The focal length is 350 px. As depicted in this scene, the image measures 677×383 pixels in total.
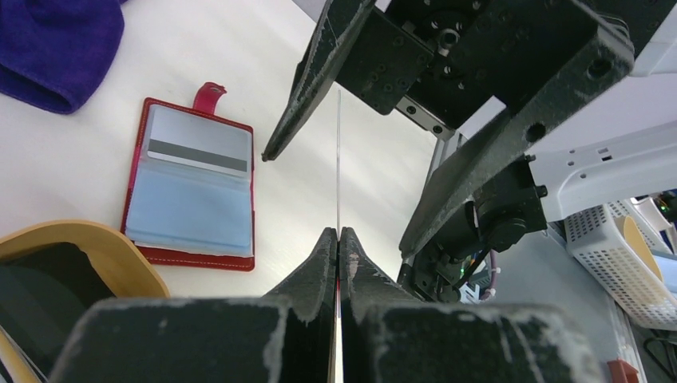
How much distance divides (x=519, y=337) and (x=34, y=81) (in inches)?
13.62

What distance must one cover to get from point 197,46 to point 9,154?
8.59 inches

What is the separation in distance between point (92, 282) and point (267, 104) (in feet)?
0.861

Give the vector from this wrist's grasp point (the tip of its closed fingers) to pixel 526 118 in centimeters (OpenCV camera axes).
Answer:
(8.2, -5.1, 0.1)

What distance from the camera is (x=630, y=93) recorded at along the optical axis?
559mm

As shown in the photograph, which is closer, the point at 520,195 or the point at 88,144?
the point at 88,144

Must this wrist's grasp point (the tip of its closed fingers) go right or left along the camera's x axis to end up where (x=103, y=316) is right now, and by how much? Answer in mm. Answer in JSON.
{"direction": "left", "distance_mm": 21}

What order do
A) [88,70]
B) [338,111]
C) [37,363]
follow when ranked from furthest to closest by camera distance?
[338,111] → [88,70] → [37,363]

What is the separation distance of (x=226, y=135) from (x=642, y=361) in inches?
34.04

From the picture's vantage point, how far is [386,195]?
18.03 inches

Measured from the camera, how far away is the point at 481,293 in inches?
18.73

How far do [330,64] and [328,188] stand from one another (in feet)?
0.844

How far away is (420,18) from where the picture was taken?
17.1 cm

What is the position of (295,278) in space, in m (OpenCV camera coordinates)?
(-0.013, 0.022, 0.091)

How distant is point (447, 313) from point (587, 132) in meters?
0.737

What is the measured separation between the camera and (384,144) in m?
0.516

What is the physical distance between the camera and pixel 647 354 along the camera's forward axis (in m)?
0.698

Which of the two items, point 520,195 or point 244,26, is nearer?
point 520,195

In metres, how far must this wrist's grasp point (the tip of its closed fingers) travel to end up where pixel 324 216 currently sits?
0.228

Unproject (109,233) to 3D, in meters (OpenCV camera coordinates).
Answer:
(-0.143, 0.025, 0.209)

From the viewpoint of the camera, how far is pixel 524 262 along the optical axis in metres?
0.586

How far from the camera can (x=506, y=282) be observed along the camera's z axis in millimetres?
526

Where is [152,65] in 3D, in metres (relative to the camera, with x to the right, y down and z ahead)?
(-0.190, -0.126, 0.339)

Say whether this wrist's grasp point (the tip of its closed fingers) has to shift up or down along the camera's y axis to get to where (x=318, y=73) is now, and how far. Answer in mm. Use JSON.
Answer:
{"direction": "up", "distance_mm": 70}

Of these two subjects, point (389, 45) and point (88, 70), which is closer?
point (389, 45)

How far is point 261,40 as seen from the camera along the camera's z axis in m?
0.464

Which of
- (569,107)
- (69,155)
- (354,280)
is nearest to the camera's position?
(354,280)
